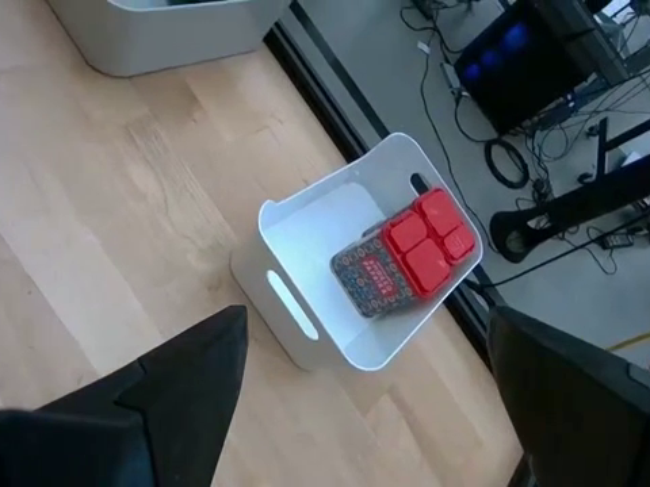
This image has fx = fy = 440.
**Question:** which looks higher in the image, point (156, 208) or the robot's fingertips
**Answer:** point (156, 208)

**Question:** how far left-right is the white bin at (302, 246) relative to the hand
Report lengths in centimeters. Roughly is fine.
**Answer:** left 3 centimeters

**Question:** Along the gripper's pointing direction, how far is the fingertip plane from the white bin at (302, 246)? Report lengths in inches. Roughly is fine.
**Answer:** approx. 11 inches

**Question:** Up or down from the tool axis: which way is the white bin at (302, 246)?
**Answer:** down

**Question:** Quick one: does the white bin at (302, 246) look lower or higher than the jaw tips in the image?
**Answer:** higher

